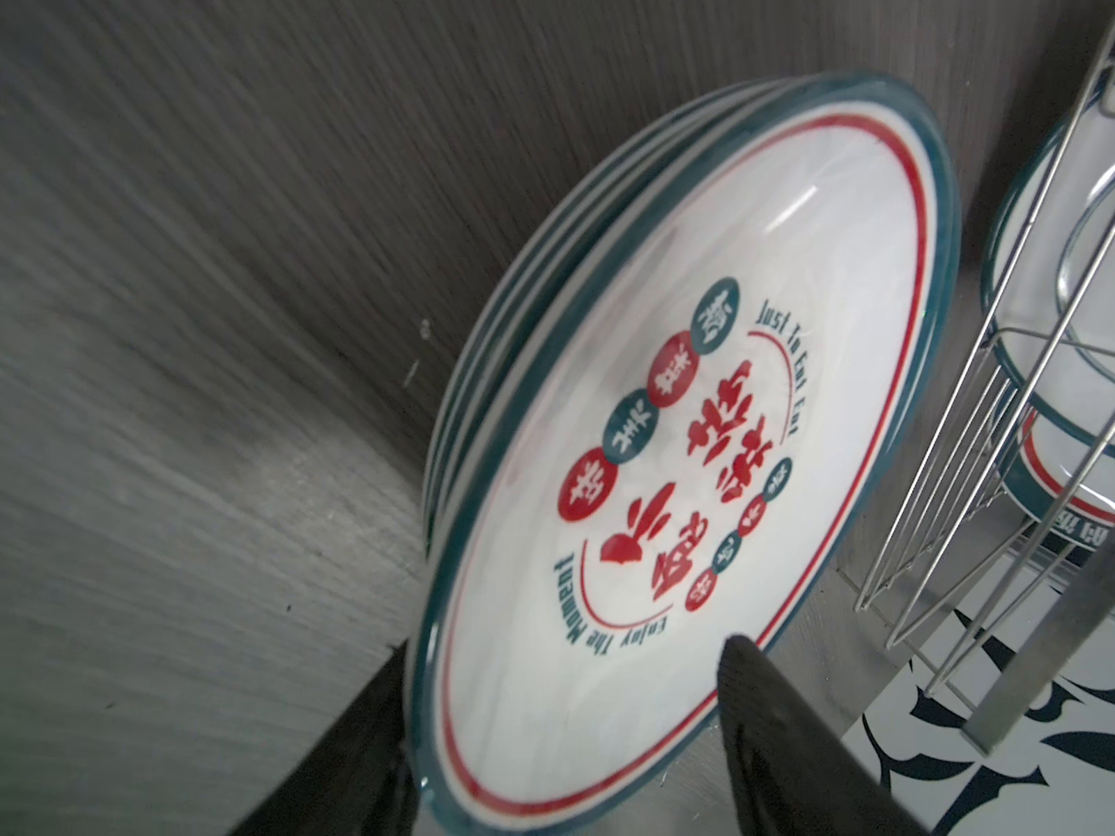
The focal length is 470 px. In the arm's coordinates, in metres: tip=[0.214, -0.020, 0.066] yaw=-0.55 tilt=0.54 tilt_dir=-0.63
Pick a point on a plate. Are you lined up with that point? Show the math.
Plate: pixel (697, 410)
Where the gripper would land: (531, 606)
Error right in the picture ~ 0.060 m
Error up in the picture ~ 0.024 m
Picture right, in the arm's axes = (cos(yaw), sin(yaw)) = (cos(-0.55), sin(-0.55)) = (0.853, -0.523)
Picture up, in the arm's axes = (-sin(yaw), cos(yaw)) = (0.523, 0.853)
Move = error right * picture right + error up * picture up = 0.060 * (0.853, -0.523) + 0.024 * (0.523, 0.853) = (0.064, -0.011) m
New position = tip + move = (0.214, -0.020) + (0.064, -0.011) = (0.278, -0.031) m
Distance to move = sqrt(0.064**2 + (-0.011)**2) = 0.065 m
Lined up (within 0.02 m)? 0.065 >= 0.02, so no
